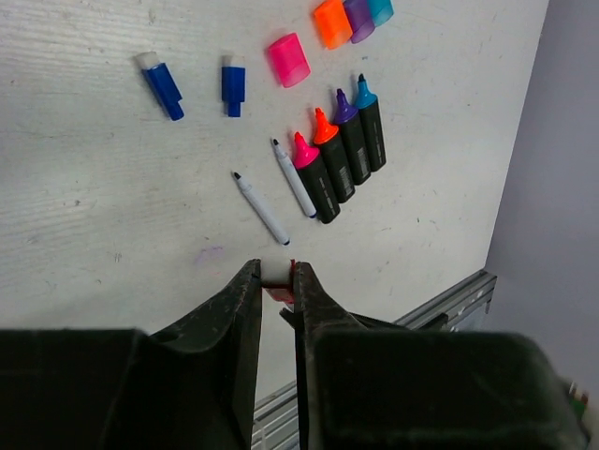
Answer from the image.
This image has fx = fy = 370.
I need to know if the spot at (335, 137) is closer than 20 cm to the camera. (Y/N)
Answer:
N
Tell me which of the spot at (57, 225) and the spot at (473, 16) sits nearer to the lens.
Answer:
spot at (57, 225)
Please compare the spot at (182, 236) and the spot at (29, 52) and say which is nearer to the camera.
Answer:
spot at (29, 52)
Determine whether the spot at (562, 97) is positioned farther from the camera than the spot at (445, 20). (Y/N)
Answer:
Y
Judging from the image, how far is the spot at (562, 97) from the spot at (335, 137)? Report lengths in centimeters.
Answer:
50.4
